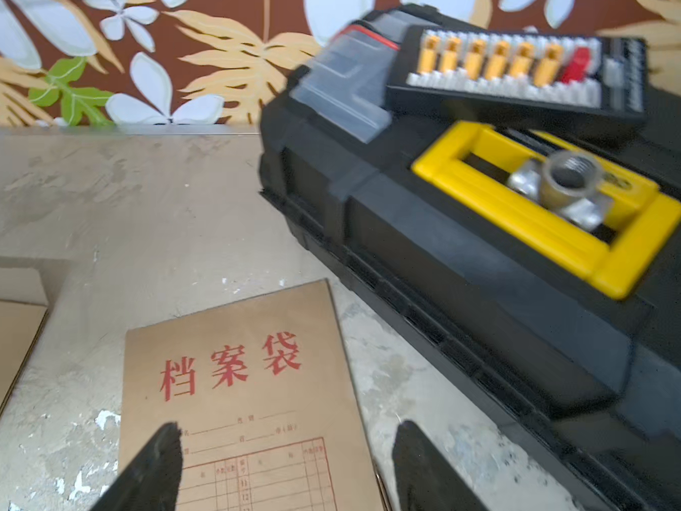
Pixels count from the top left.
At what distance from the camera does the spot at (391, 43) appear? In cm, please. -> about 27.6 centimeters
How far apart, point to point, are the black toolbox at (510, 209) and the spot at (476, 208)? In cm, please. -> about 1.7 centimeters
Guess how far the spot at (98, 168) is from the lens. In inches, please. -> about 19.3 inches
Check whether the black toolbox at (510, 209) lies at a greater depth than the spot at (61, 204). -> no
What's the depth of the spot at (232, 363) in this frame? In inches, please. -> about 13.8 inches
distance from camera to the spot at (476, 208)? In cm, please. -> about 21.4 centimeters
